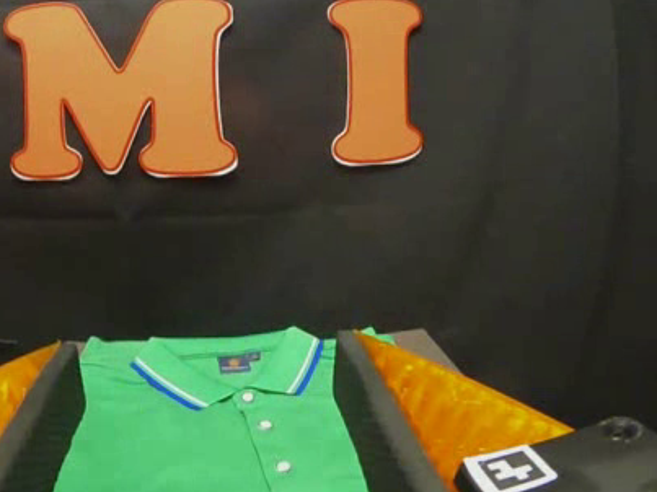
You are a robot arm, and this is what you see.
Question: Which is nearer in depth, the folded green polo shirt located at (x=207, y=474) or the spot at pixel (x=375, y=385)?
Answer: the spot at pixel (x=375, y=385)

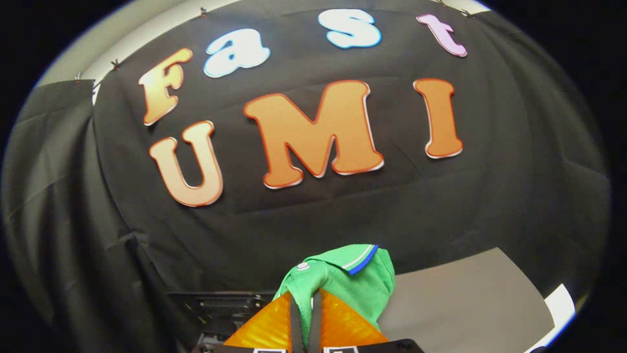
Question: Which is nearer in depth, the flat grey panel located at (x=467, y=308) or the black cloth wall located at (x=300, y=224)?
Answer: the flat grey panel

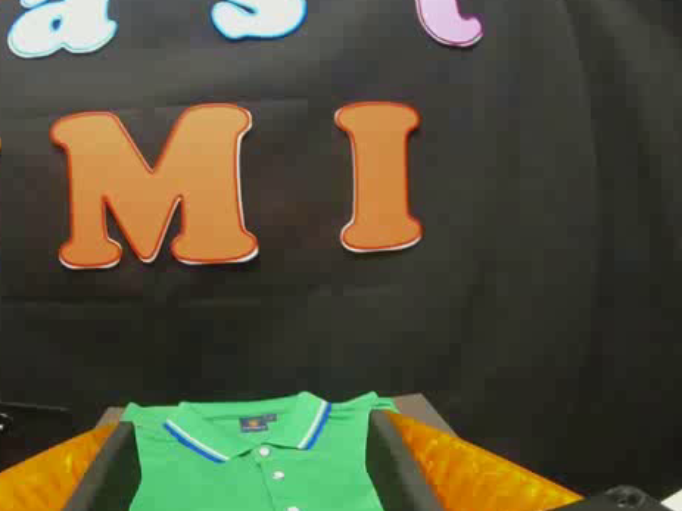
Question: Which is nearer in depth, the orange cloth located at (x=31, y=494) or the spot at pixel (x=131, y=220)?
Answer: the orange cloth located at (x=31, y=494)

